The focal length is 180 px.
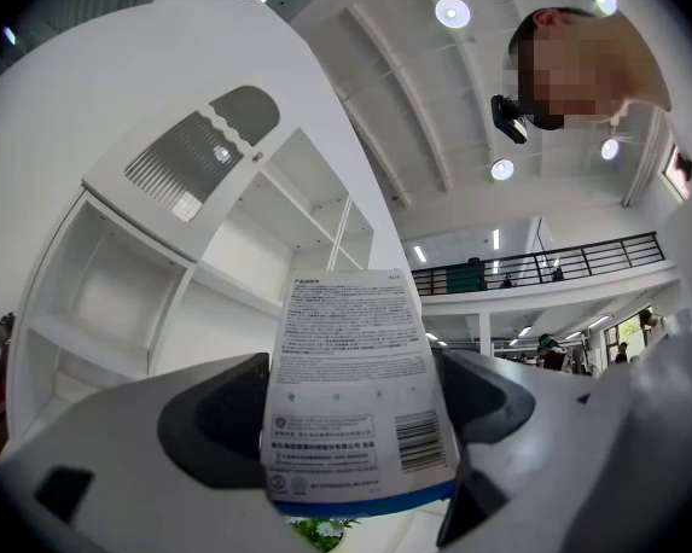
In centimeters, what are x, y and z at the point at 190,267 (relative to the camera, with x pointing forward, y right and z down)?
(31.4, -32.2, -1.4)

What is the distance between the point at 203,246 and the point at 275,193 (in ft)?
0.984

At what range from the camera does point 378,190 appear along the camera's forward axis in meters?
1.805

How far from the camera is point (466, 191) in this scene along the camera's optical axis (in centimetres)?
461.8

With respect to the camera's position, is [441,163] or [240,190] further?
[441,163]

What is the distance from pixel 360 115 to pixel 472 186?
12.902 ft

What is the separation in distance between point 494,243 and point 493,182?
2054 mm

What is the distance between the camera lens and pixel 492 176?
4.059 m

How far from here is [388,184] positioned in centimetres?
513.8

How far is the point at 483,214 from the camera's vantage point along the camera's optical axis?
13.687 feet

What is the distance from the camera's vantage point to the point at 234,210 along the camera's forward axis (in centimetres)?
61.8

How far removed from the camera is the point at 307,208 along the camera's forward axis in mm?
939

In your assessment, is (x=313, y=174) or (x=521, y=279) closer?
(x=313, y=174)

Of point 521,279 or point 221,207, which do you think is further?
point 521,279

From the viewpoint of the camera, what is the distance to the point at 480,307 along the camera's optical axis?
3.406 meters

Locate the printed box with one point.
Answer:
[356, 380]

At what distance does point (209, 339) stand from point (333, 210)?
753 mm

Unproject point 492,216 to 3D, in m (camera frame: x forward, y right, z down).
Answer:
(4.017, 4.030, -1.612)
